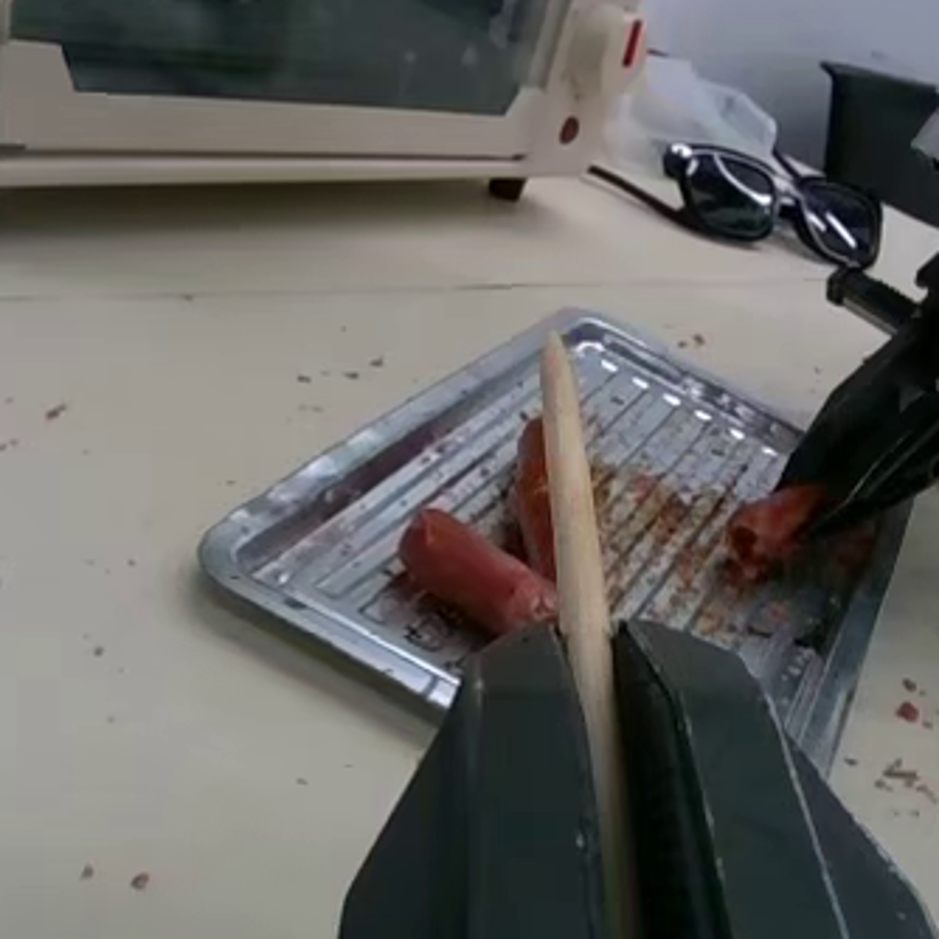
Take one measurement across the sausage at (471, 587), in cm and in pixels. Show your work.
Real size ≈ 1.7 cm
Edges: (457, 609), (497, 548)
Apparent size = √((497 − 457)² + (609 − 548)²) = 73 px
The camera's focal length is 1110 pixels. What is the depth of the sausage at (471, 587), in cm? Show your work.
Distance from the camera = focal length × real size / apparent size = 1110 × 1.7 / 73 = 25.8 cm
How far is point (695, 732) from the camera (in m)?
0.07
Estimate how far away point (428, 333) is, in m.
0.41
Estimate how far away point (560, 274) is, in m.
0.51
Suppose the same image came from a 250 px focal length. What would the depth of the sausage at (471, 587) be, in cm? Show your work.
Distance from the camera = focal length × real size / apparent size = 250 × 1.7 / 73 = 5.8 cm
